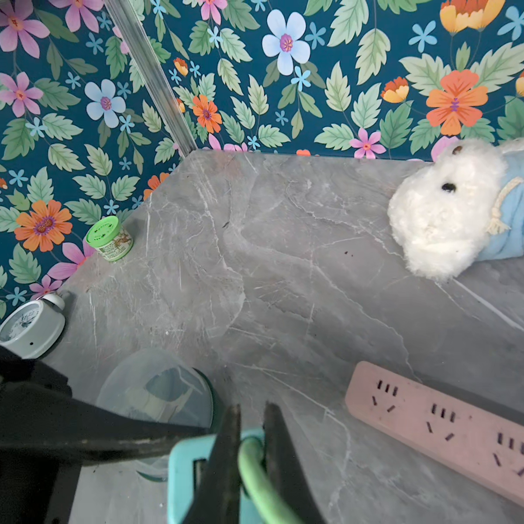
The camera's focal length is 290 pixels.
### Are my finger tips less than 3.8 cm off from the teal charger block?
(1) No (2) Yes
2

